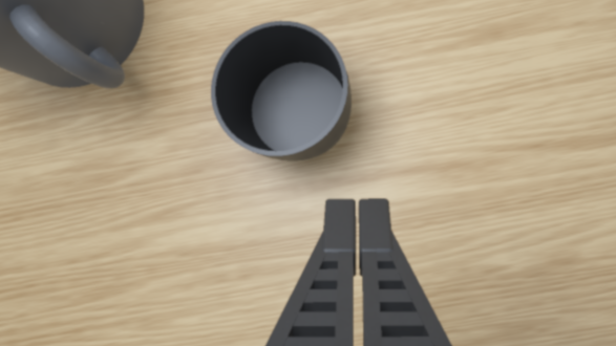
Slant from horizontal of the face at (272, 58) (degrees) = 84 deg
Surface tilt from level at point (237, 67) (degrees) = 87 deg
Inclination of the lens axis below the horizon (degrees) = 78 deg
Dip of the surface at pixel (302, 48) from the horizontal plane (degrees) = 85 deg
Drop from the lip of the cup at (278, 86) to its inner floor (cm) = 4.4 centimetres
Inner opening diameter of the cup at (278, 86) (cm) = 5.6 centimetres
